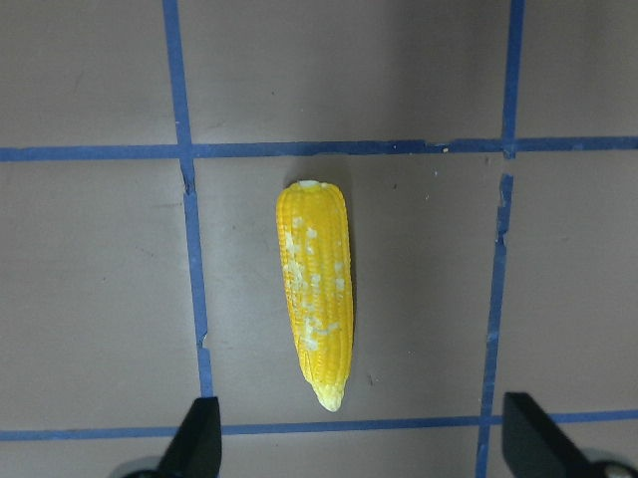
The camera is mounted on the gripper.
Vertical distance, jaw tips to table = 208 mm
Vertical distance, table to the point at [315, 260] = 48 mm
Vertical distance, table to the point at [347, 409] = 0 mm
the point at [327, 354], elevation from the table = 43 mm
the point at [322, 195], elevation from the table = 39 mm
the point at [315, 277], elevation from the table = 48 mm
